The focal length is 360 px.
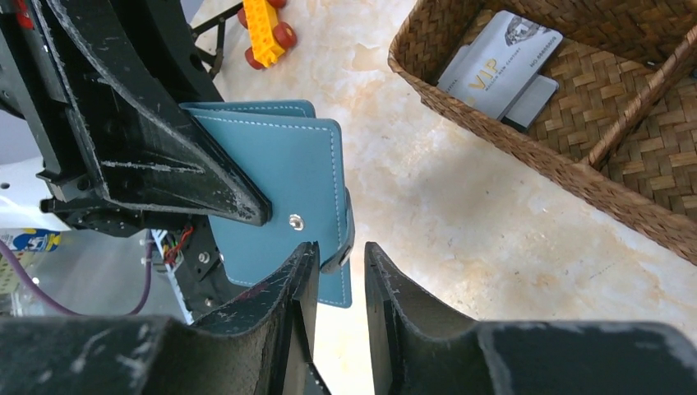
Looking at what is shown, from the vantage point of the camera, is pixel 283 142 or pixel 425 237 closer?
pixel 283 142

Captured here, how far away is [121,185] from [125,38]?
0.070m

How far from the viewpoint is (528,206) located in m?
0.263

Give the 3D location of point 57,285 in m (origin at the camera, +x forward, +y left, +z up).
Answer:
(0.645, 0.534, -0.156)

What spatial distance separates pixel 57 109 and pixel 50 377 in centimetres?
17.4

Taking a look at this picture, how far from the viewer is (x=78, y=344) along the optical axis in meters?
0.032

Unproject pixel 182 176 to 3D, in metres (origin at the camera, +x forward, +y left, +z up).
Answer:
(0.173, 0.081, 0.011)

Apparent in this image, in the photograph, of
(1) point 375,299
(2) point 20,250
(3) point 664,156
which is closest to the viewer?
(1) point 375,299

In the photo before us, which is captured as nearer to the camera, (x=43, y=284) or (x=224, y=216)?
(x=224, y=216)

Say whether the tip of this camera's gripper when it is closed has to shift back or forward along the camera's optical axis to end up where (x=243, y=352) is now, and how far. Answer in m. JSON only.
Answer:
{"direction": "back", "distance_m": 0.103}

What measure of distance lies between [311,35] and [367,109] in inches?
5.06

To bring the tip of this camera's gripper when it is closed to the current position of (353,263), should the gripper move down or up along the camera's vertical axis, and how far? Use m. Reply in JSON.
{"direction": "down", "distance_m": 0.039}

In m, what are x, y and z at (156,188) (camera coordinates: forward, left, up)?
(0.183, 0.100, 0.006)

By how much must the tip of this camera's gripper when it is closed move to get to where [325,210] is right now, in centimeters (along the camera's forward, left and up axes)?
(1.1, 0.7, 1.6)

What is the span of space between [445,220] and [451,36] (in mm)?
156

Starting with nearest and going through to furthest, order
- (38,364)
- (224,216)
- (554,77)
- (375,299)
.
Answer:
1. (38,364)
2. (375,299)
3. (224,216)
4. (554,77)

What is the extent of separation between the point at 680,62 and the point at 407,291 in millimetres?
194

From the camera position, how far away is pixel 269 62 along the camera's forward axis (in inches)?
16.40

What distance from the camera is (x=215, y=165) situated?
0.160 metres

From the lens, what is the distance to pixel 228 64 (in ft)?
1.576

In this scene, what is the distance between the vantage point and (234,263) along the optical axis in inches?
8.05

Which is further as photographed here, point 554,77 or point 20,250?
point 20,250

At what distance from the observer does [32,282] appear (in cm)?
33.7

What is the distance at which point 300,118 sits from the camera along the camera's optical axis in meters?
0.143

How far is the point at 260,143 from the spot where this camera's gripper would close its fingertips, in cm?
5.7

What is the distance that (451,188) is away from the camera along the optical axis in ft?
0.972

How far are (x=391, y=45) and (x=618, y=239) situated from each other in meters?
0.202
